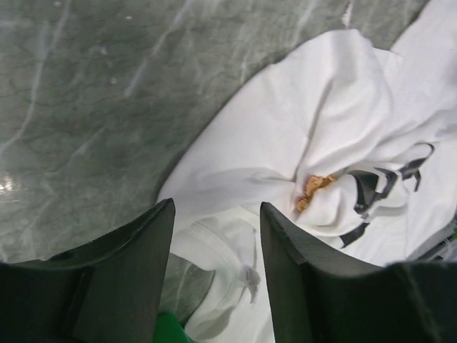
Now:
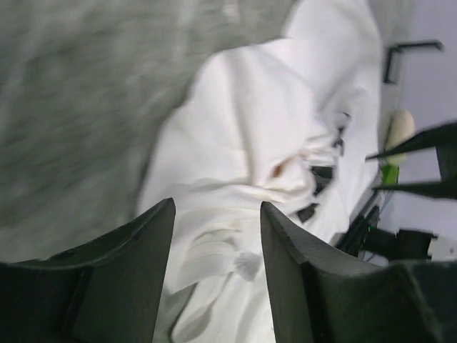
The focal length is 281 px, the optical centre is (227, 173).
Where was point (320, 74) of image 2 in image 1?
[416, 100]
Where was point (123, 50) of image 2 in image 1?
[244, 36]
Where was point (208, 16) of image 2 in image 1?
[323, 21]
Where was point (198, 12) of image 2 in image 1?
[315, 15]
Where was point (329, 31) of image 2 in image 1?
[438, 58]
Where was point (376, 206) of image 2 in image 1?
[440, 257]
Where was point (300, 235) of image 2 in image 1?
on the gripper
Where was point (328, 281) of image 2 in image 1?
on the gripper
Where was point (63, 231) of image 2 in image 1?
[154, 181]
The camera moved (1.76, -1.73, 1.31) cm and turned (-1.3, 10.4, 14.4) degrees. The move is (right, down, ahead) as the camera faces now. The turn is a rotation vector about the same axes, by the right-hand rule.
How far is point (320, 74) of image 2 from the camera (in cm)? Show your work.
Same point in image 1: (416, 100)
Lens distortion: small
With the camera's turn undone = (416, 100) rotated by (1.3, -10.4, -14.4) degrees = (329, 65)
Shift in x = 329 - 320 = 9 px, too small to triangulate
Depth ~ 35.3 cm
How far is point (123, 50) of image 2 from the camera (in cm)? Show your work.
Same point in image 1: (244, 36)
Lens distortion: small
With the camera's turn undone = (244, 36) rotated by (1.3, -10.4, -14.4) degrees = (157, 32)
Shift in x = 157 - 123 = 34 px
Pixels from centre = 157 - 227 = -70 px
Depth = (focal length * move right - pixels from centre * move ahead) / shift = (281 * 1.76 - (-70) * 1.31) / 34 = (494.56 - (-91.7)) / 34 = 586.26 / 34 = 17.2 cm
